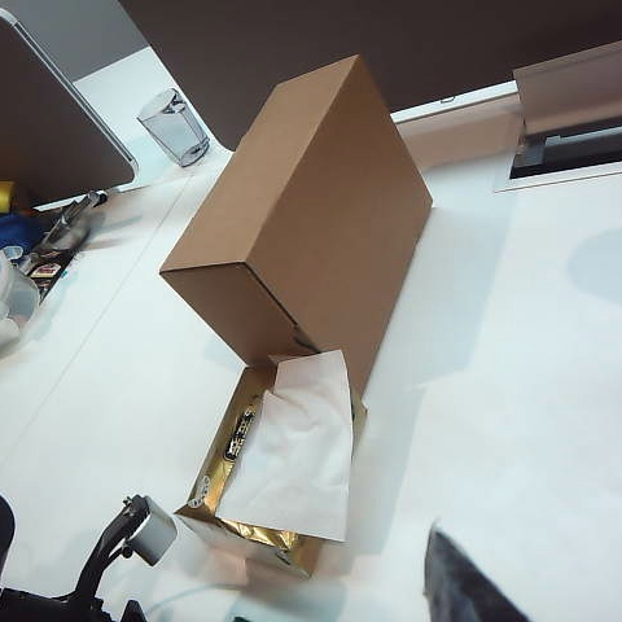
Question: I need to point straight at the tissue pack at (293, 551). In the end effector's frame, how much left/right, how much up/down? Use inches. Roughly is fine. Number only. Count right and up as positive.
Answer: [1, -10]

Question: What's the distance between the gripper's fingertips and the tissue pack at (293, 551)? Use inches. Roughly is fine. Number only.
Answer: 12

